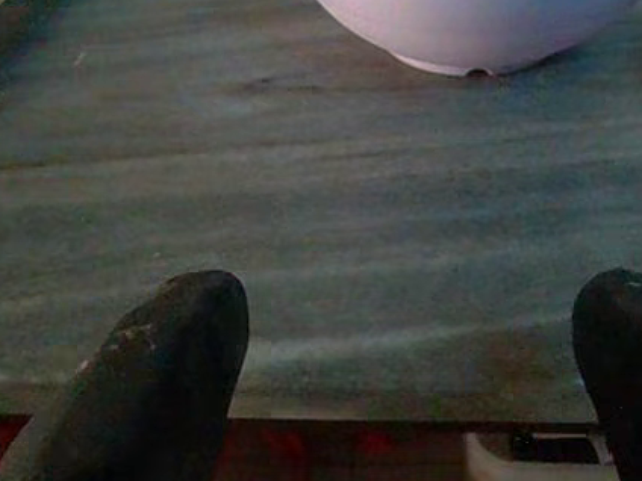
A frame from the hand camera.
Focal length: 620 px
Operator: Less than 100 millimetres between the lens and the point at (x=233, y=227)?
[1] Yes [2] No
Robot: 2
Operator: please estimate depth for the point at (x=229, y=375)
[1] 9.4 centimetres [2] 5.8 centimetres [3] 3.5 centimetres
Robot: 1
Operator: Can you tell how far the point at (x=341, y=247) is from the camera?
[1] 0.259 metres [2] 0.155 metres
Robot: 2
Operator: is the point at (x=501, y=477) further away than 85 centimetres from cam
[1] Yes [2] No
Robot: 2
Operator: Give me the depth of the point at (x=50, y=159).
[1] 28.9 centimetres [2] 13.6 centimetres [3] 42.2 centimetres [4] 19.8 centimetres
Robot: 4
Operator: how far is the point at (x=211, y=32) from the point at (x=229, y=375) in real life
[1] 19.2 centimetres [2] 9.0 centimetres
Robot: 1
